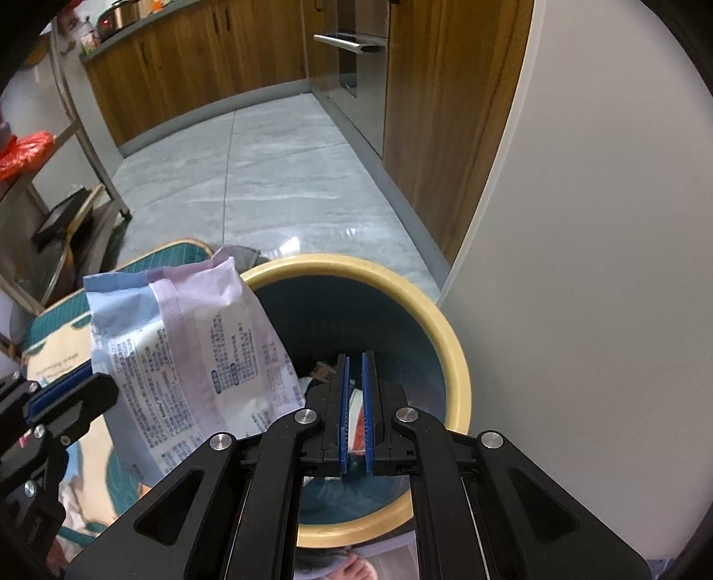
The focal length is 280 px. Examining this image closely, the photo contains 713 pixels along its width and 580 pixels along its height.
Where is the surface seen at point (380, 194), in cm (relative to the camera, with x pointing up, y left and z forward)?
(27.8, -6.2, 72.2)

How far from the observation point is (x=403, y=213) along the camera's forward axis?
0.628 meters

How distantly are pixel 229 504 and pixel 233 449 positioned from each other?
0.055 ft

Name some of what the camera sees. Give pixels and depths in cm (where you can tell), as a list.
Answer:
- bin (458,370): 20.5 cm
- white wall (579,267): 11.0 cm
- metal rack (91,157)
- wrapper (191,352): 12.3 cm

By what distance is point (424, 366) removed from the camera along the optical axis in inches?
9.94

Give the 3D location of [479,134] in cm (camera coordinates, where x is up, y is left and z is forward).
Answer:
(20.2, -15.2, 27.9)

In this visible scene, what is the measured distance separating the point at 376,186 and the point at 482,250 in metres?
0.611

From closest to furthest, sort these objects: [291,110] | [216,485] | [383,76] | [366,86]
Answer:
[216,485]
[383,76]
[366,86]
[291,110]

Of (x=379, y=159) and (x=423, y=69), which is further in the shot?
(x=379, y=159)

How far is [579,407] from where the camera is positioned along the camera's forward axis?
122 mm

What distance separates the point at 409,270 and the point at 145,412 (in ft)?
1.795

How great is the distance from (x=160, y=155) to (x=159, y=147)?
5.95 inches

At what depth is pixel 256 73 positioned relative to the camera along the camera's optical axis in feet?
3.402

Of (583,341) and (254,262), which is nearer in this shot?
(583,341)

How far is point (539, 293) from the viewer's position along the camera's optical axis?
146 mm

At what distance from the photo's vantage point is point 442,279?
0.524 metres

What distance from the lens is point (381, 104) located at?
0.508 meters

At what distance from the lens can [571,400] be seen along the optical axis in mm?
129
